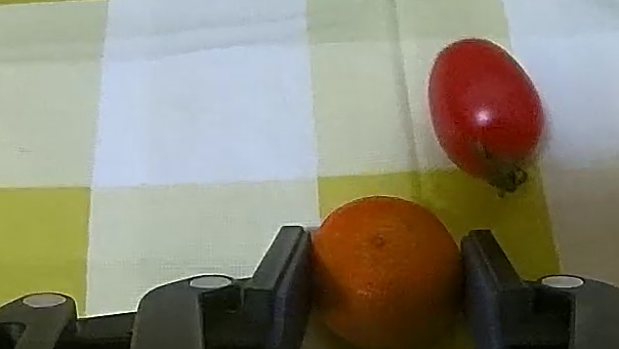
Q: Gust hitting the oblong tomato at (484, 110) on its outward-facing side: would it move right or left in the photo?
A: Left.
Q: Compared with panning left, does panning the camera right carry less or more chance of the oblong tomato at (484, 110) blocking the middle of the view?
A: More.
